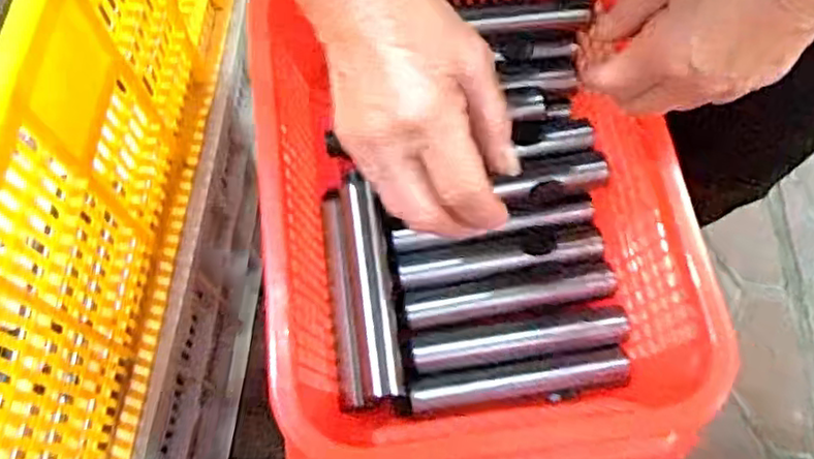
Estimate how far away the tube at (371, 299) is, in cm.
44.2
